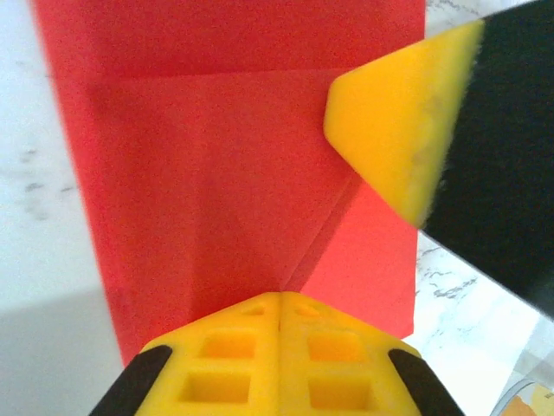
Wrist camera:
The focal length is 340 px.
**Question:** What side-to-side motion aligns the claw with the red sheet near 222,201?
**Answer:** Approximately 1.4 centimeters left.

